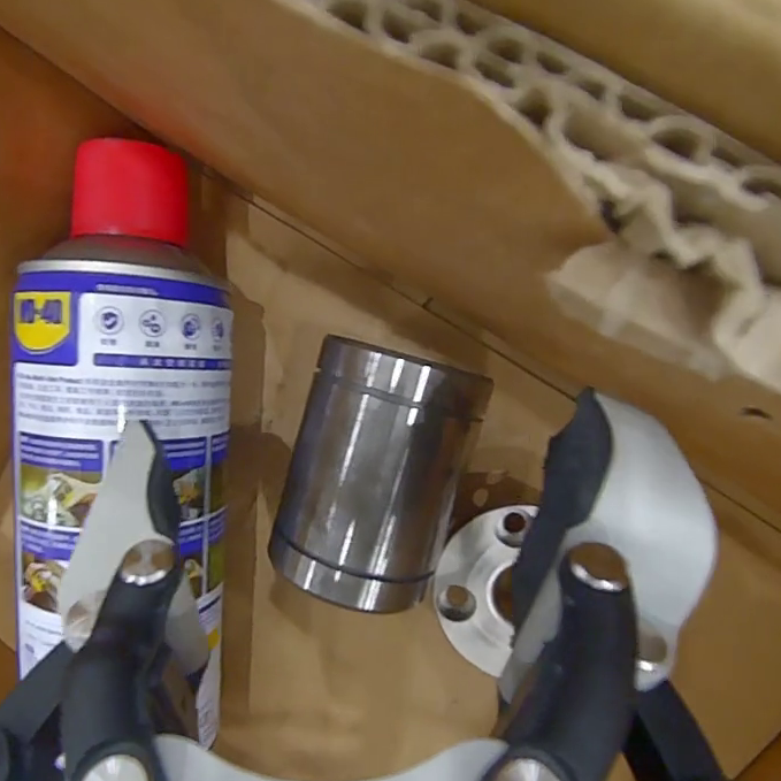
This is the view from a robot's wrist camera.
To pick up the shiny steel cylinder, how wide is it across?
My estimate is 1.9 inches.
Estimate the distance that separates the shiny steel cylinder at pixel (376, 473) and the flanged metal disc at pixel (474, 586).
Straight line: 2.1 inches.
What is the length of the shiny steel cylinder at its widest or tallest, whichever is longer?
Approximately 2.7 inches.
